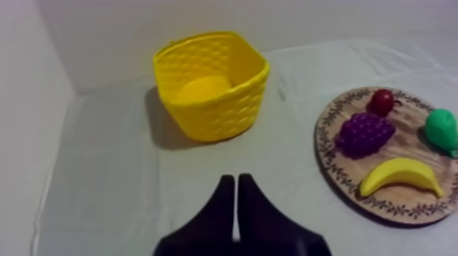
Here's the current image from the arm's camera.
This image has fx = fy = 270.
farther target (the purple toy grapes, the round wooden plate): the purple toy grapes
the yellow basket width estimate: 17.6 cm
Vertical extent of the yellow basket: 11.6 cm
